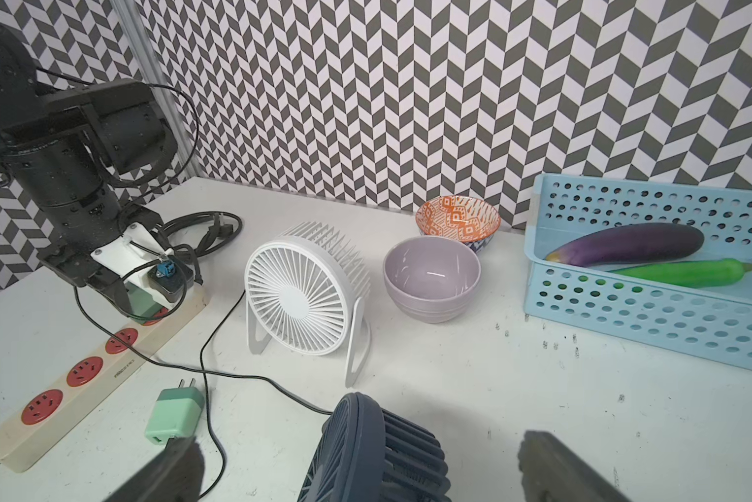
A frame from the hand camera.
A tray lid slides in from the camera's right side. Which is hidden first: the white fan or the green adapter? the white fan
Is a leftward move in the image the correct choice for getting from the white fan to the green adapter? yes
